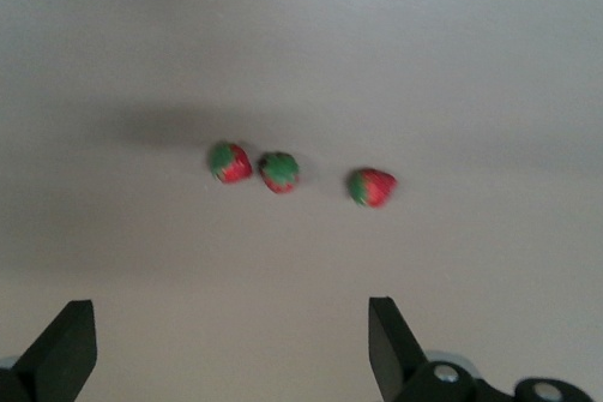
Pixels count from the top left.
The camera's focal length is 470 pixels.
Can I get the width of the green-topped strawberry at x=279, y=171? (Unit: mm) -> Edge to edge, the green-topped strawberry at x=279, y=171 spans 31 millimeters.
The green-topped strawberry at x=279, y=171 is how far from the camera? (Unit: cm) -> Along the camera's viewing axis, the green-topped strawberry at x=279, y=171 is 37.3 centimeters out.
